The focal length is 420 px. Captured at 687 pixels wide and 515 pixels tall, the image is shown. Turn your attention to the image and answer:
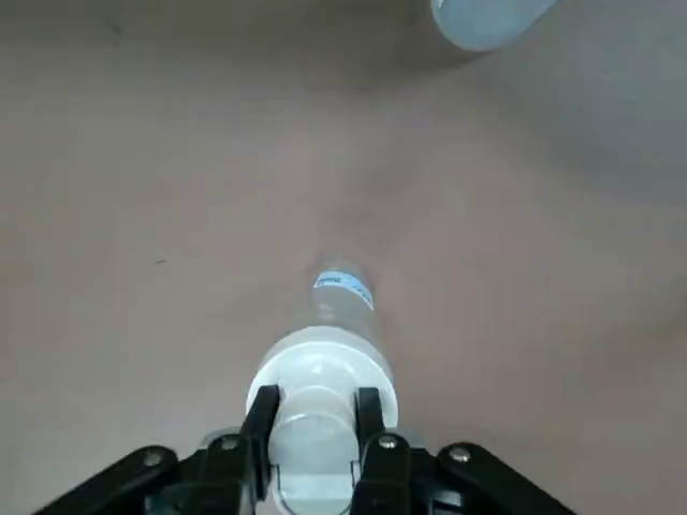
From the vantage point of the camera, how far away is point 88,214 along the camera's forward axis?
0.375m

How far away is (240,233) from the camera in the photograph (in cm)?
37.7

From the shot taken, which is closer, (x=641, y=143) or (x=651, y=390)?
(x=641, y=143)

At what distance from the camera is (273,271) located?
1.252 ft

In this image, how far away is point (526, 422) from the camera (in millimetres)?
402

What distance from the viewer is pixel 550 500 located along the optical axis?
86 mm

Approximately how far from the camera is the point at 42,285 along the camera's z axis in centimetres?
38.5

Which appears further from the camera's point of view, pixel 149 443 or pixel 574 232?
pixel 149 443

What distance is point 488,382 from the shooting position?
0.396 m

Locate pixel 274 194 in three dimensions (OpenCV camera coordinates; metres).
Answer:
(-0.063, -0.058, 0.372)

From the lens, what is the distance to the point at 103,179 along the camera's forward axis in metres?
0.371

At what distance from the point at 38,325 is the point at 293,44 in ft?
1.151

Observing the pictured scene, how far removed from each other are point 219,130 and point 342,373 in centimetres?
28.1

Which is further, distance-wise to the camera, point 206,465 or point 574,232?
point 574,232

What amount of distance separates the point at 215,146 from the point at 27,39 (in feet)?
0.593

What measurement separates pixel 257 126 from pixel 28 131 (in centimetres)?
20.3

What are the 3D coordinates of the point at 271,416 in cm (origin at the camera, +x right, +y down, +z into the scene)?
(-2.4, 5.1, 13.3)
